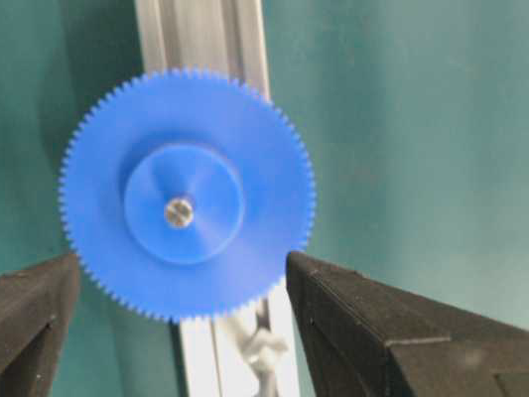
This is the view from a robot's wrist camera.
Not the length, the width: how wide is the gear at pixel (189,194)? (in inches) 5.0
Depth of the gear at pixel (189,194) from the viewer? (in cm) 29.9
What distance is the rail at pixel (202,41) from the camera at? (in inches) 12.5
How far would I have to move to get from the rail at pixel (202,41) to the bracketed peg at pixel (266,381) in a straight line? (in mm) 184
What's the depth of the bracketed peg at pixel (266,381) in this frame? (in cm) 34.8
